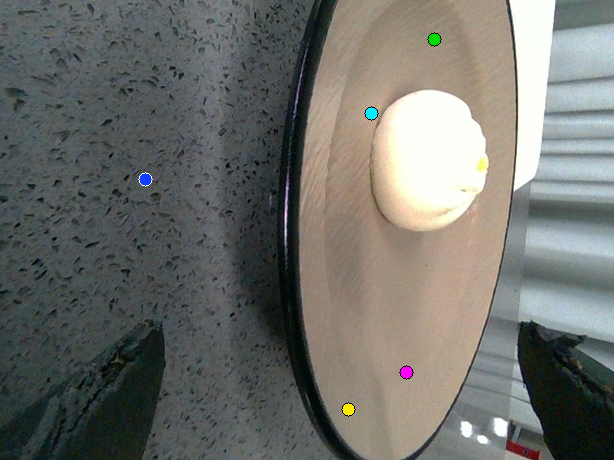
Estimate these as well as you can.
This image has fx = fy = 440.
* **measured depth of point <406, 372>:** 19.9 cm
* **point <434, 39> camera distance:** 19.2 cm
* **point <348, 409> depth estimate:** 13.9 cm
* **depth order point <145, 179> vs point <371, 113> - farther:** Point <371, 113>
